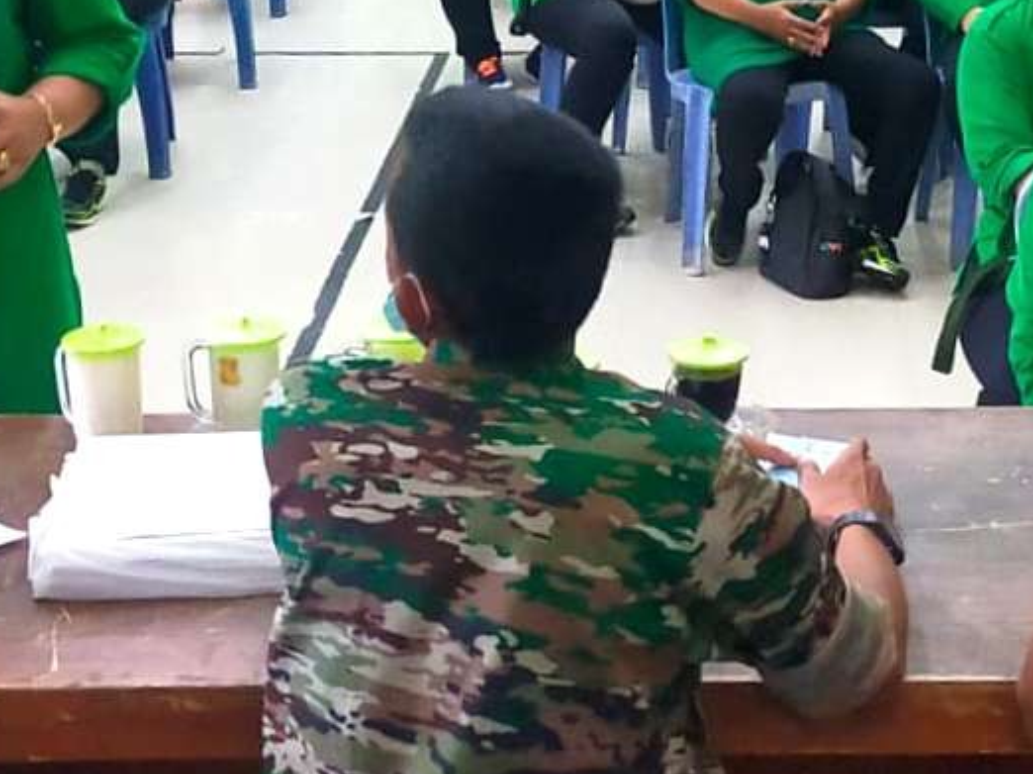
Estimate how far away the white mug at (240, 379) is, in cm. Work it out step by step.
Edge pixels: (238, 316), (238, 428)
Actual size ≈ 10.4 cm
Apparent size = 428 - 316 = 112 px
Focal length ≈ 2090 px
Depth = focal length * actual size / apparent size = 2090 * 10.4 / 112 = 194.1 cm
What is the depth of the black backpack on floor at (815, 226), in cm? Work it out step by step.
Edge pixels: (807, 151), (807, 299)
Actual size ≈ 32.5 cm
Apparent size = 299 - 151 = 148 px
Depth = focal length * actual size / apparent size = 2090 * 32.5 / 148 = 459.0 cm
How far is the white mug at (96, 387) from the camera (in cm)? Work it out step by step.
Edge pixels: (101, 322), (101, 436)
Actual size ≈ 10.5 cm
Apparent size = 436 - 322 = 114 px
Depth = focal length * actual size / apparent size = 2090 * 10.5 / 114 = 192.5 cm
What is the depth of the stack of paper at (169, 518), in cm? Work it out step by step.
Edge pixels: (28, 522), (269, 516)
Actual size ≈ 19.3 cm
Apparent size = sqrt((269 - 28)^2 + (522 - 516)^2) = 241 px
Depth = focal length * actual size / apparent size = 2090 * 19.3 / 241 = 167.4 cm
